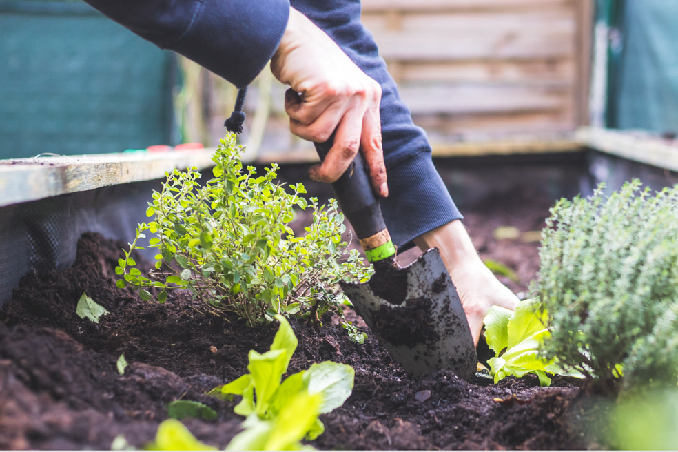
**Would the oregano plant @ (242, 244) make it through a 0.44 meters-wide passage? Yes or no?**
yes

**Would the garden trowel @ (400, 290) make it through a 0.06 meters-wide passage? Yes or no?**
no

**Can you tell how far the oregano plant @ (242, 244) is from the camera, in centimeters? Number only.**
65.4

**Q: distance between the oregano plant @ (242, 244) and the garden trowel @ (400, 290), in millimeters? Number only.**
155

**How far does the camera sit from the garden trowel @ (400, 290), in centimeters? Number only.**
68.9

